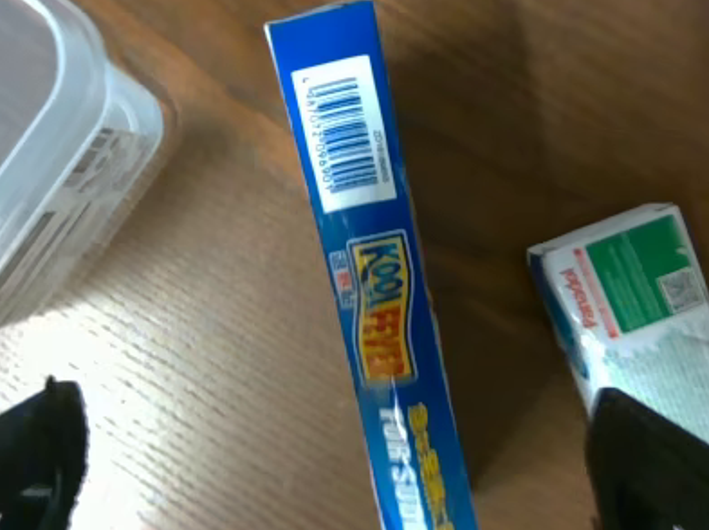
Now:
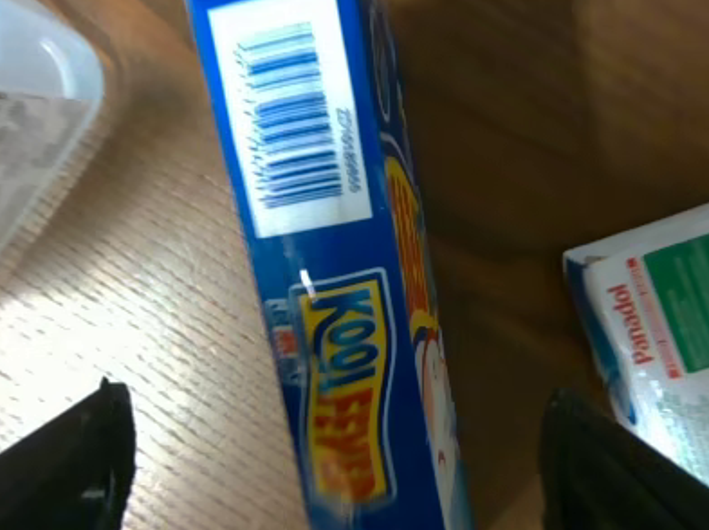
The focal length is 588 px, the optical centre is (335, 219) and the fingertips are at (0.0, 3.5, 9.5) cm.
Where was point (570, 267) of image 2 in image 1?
[532, 259]
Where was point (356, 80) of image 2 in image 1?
[384, 113]
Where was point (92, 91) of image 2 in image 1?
[157, 130]
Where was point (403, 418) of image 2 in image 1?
[420, 325]
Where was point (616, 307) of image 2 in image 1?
[567, 285]
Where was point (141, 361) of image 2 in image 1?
[189, 349]
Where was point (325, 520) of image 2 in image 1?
[369, 397]
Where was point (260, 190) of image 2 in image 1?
[326, 182]
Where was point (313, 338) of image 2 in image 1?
[362, 272]
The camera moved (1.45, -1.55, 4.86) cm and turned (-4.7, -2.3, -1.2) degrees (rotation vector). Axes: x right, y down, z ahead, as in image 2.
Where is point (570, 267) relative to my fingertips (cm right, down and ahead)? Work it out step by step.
In image 1: (532, 259)
Lens distortion: small
Corrected for the turn = (532, 259) rotated by (4.7, 2.3, 1.2) degrees = (558, 215)
Parallax in y = 215 - 267 = -52 px
Pixels from centre = 215 - 219 = -4 px
Depth = (focal length * move down - pixels from centre * move ahead) / parallax = (588 * (-1.55) - (-4) * 4.86) / (-52) = (-911.4 - (-19.44)) / (-52) = -891.96 / (-52) = 17.2 cm
Right of the camera = (x - centre x) * depth / focal length = (570 - 335) * 17.2 / 588 = 6.9 cm
Down from the camera = (y - centre y) * depth / focal length = (267 - 219) * 17.2 / 588 = 1.4 cm
Offset = (right, down, depth) - fingertips = (6.9, 1.4, 17.2) - (0.0, 3.5, 9.5) = (6.9, -2.1, 7.7) cm
Between the fingers? no
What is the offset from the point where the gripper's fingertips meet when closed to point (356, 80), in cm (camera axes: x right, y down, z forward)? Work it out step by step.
In image 1: (384, 113)
Lens distortion: small
Corrected for the turn = (384, 113) rotated by (4.7, 2.3, 1.2) degrees = (412, 63)
Parallax in x = 412 - 356 = 56 px
Pixels from centre = 412 - 335 = 77 px
Depth = (focal length * move right - pixels from centre * move ahead) / parallax = (588 * 1.45 - 77 * 4.86) / 56 = (852.6 - 374.22) / 56 = 478.38 / 56 = 8.5 cm
Right of the camera = (x - centre x) * depth / focal length = (356 - 335) * 8.5 / 588 = 0.3 cm
Down from the camera = (y - centre y) * depth / focal length = (80 - 219) * 8.5 / 588 = -2.0 cm
Offset = (right, down, depth) - fingertips = (0.3, -2.0, 8.5) - (0.0, 3.5, 9.5) = (0.3, -5.5, -1.0) cm
Between the fingers? no
